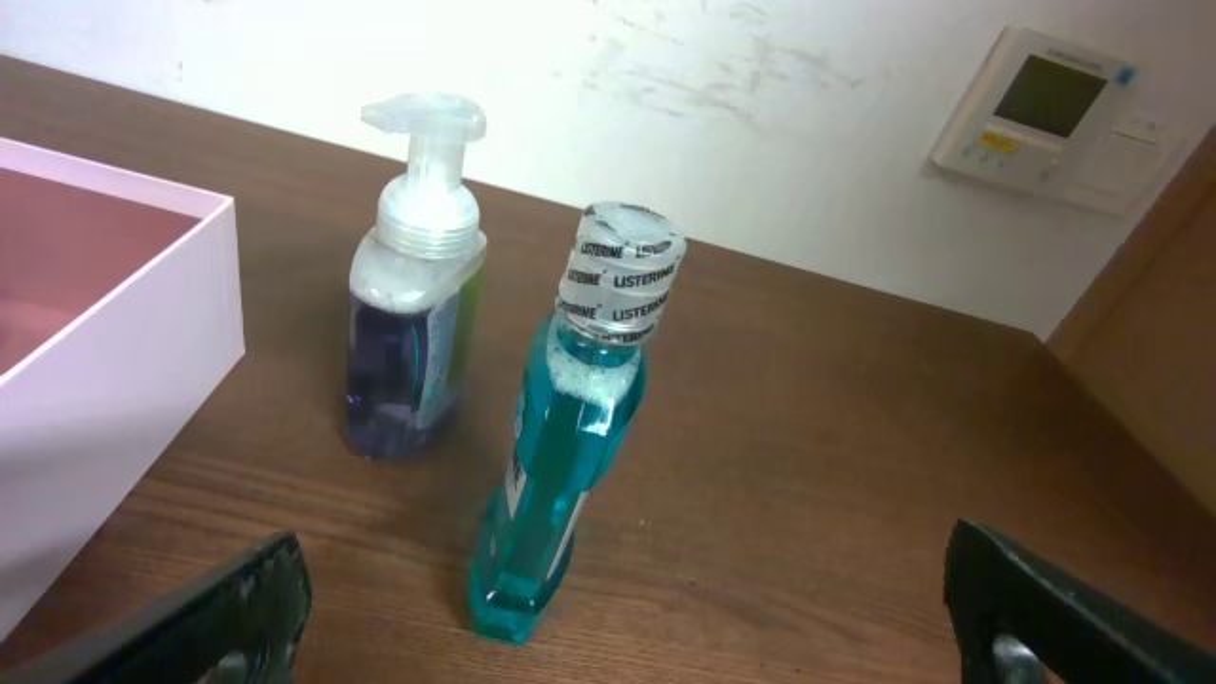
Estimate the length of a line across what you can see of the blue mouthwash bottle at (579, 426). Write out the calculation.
True size ~ 3.5 cm
Edge pixels: (518, 409), (622, 439)
Apparent size = sqrt((622 - 518)**2 + (439 - 409)**2) = 108 px
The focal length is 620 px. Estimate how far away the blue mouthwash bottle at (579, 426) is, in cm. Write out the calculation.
Depth = focal length * true size / apparent size = 620 * 3.5 / 108 = 20.1 cm
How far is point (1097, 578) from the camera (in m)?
0.384
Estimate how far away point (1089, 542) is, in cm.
41.3
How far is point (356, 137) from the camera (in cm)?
57.7
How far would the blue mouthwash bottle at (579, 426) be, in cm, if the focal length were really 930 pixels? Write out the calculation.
Depth = focal length * true size / apparent size = 930 * 3.5 / 108 = 30.1 cm
